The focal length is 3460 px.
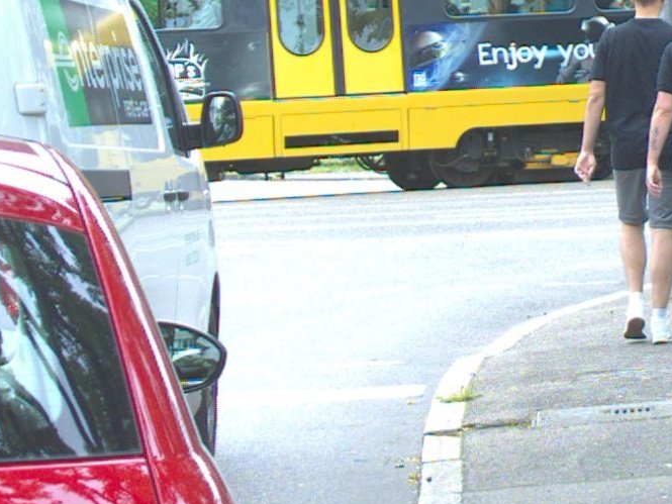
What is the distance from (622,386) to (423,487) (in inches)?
76.0

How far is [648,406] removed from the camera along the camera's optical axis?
13913 millimetres

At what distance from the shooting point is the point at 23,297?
4467 millimetres

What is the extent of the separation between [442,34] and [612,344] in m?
18.6

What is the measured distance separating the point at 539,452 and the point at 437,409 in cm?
279

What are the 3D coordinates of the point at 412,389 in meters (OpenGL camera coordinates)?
(0.37, -0.65, -16.52)

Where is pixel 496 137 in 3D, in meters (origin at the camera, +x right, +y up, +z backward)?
(1.69, 1.19, -36.38)

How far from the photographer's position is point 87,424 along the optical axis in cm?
433

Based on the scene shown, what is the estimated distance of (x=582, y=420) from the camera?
13.7 meters

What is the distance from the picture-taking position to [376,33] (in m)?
35.6

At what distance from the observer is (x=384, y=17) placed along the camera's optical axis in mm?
35731

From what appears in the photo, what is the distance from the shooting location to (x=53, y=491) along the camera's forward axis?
4.26 meters

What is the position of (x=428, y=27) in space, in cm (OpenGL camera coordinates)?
(97, 231, -3587)

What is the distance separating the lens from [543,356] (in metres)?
17.1

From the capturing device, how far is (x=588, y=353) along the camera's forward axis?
673 inches

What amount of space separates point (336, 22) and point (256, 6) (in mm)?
890

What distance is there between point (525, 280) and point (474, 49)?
1326cm
